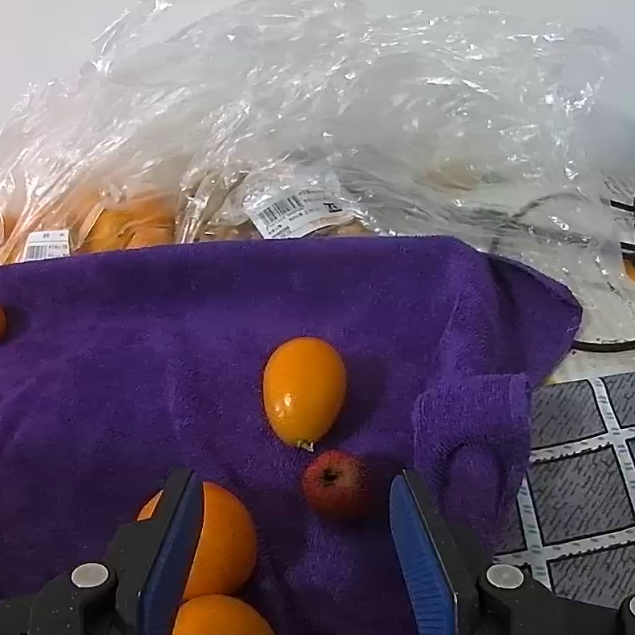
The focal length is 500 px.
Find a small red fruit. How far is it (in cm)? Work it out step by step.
Pixel: (333, 484)
Opposite edges: (335, 450), (335, 518)
Span in pixels = 518 - 450 = 68 px
True span ≈ 2.2 cm
Depth = focal length × true span / span in pixels = 500 × 2.2 / 68 = 16.2 cm
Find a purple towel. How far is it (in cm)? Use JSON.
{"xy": [124, 372], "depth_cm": 23.3}
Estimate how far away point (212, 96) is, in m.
0.294
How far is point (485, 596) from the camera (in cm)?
7.2
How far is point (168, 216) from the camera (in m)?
0.309
